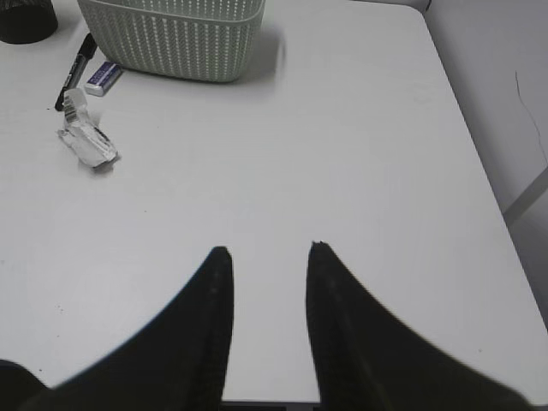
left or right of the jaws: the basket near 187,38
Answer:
Left
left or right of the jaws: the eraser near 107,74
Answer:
Left
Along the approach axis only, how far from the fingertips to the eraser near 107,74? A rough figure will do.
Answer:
41 centimetres
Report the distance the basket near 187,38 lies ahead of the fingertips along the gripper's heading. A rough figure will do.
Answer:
38 centimetres
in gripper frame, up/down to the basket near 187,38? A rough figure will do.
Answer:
3 centimetres up
